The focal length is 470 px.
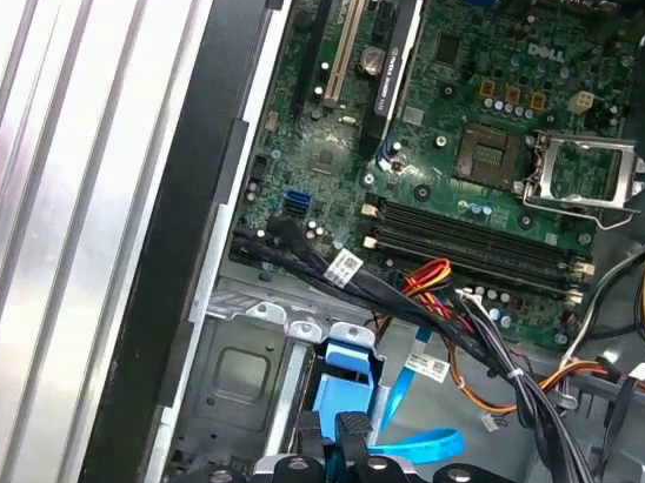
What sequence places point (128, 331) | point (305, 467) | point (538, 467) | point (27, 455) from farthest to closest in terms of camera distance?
point (27, 455)
point (538, 467)
point (128, 331)
point (305, 467)

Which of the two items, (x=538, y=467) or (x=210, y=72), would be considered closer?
(x=210, y=72)

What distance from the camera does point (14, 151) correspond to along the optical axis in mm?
334

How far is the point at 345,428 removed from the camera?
0.144 meters

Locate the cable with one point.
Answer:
(426, 444)

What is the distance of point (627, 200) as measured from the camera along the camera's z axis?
31.1 centimetres

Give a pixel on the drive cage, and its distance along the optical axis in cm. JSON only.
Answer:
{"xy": [238, 378], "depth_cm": 32.7}

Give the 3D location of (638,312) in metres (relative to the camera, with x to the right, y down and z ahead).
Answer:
(0.207, 0.046, 0.313)

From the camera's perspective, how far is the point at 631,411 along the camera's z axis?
25.5 cm

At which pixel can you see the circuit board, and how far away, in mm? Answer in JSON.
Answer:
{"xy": [467, 121], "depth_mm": 334}

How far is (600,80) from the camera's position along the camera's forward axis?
343mm

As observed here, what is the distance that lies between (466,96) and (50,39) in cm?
30.9

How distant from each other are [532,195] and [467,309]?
10.7 centimetres

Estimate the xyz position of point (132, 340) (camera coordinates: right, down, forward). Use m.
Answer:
(-0.067, 0.035, 0.159)

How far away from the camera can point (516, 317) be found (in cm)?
32.7

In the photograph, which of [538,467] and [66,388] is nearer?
[538,467]

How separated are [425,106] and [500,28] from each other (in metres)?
0.080

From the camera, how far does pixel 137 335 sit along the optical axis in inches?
6.29

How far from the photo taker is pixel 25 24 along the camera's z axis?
341 mm

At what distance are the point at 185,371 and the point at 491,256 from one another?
22.9cm
